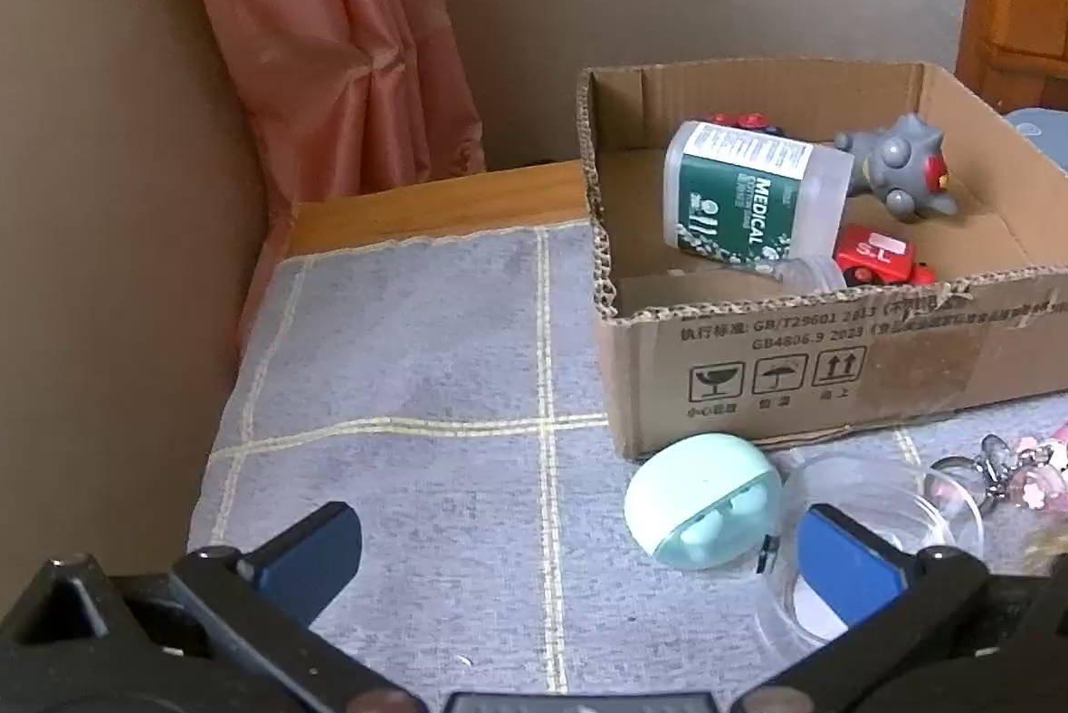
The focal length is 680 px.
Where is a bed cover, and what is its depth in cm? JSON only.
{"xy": [425, 376], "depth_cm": 31.2}
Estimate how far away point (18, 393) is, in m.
0.34
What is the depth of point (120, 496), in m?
0.44
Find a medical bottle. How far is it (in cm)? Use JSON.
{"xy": [747, 190], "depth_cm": 28.6}
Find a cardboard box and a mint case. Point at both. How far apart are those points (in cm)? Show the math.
Cardboard box: at (860, 358), depth ≈ 23.9 cm
Mint case: at (701, 500), depth ≈ 23.3 cm
Offset across the image ≈ 8.0 cm
Depth offset = 23.9 - 23.3 = 0.6 cm
Total distance = √(offset across the image² + depth offset²) = √(8.0² + 0.6²) = 8.0 cm
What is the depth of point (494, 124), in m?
0.97
